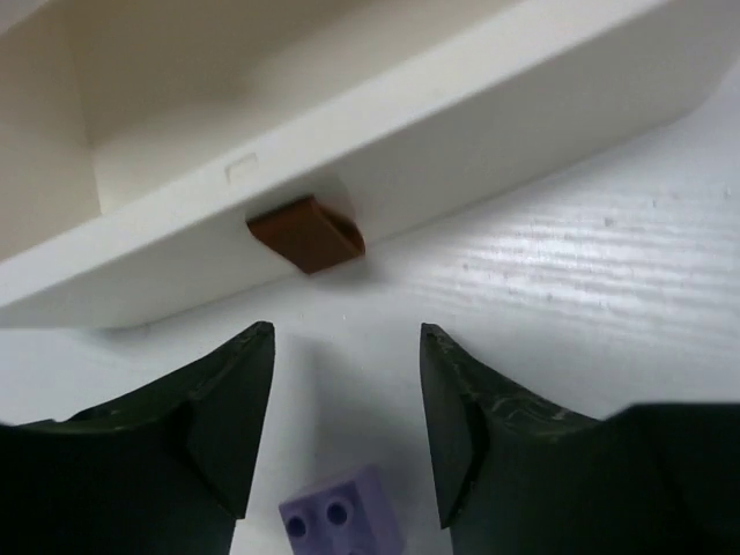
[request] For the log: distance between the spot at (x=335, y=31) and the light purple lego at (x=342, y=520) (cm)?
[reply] 18.2 centimeters
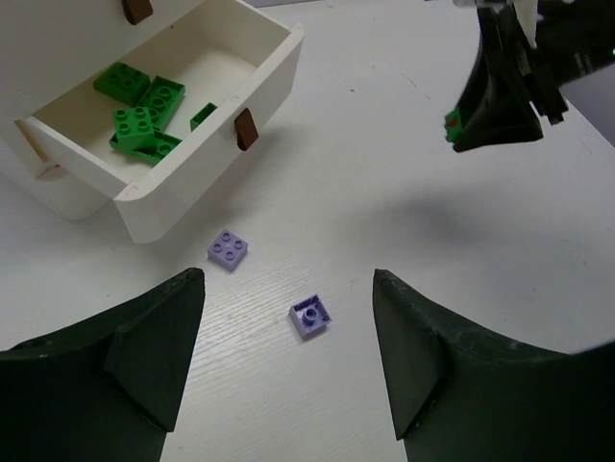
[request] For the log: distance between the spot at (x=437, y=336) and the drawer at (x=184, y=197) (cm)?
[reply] 28.8 centimeters
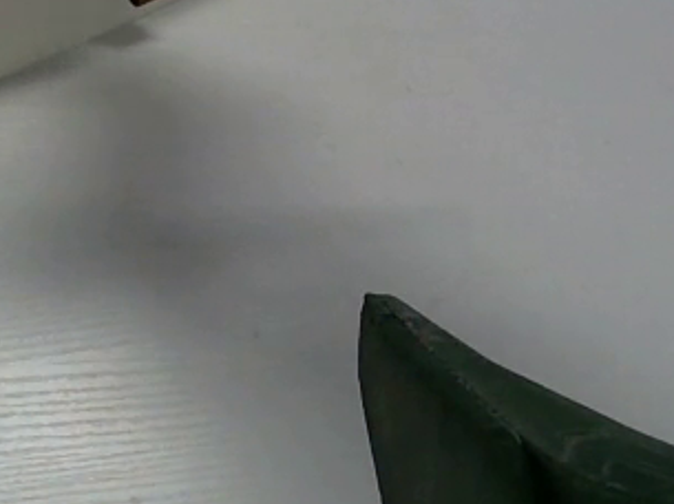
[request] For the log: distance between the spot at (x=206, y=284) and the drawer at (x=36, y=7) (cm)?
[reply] 15.9 centimeters
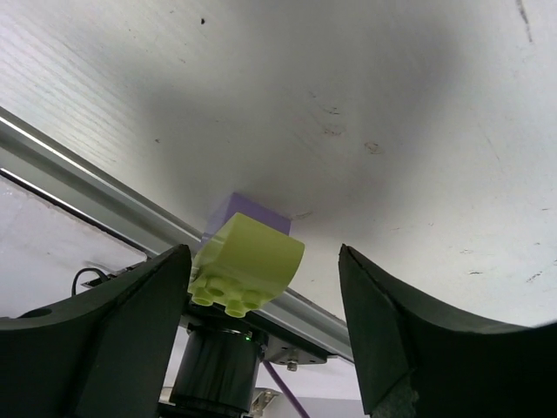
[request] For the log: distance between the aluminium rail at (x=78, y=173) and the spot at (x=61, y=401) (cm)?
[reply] 12.1 centimeters
